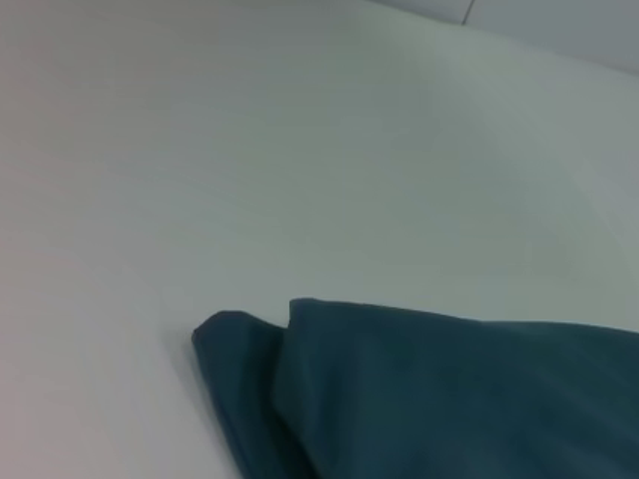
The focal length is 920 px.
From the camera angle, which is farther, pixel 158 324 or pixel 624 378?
pixel 624 378

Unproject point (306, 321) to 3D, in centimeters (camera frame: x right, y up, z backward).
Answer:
(-0.5, -3.3, -36.8)

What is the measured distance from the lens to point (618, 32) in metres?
1.167

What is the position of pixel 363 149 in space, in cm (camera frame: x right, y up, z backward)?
(2.9, 5.8, -58.9)

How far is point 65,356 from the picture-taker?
0.310 m

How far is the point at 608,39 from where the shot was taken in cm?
116.7

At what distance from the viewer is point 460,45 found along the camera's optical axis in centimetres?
98.2

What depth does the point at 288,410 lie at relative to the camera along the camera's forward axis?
31.5 centimetres

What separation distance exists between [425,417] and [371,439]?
3.8cm

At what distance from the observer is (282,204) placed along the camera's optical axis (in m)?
0.473

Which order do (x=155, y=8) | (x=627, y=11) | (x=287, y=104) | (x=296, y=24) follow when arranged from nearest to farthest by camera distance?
(x=287, y=104) < (x=155, y=8) < (x=296, y=24) < (x=627, y=11)

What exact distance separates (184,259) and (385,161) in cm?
22.4

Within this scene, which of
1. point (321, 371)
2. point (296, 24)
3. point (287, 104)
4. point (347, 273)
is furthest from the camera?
point (296, 24)

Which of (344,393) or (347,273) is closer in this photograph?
(344,393)

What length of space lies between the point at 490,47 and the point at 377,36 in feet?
0.664

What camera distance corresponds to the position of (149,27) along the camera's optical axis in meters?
0.658

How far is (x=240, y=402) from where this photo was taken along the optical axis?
0.315 metres

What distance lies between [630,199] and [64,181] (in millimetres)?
456

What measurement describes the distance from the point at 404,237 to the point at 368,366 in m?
0.141

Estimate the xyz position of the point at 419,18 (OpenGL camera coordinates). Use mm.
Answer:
(114, 251, -1036)

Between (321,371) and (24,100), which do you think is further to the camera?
(24,100)

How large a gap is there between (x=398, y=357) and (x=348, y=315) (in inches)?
1.20

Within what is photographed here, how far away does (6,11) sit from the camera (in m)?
0.584
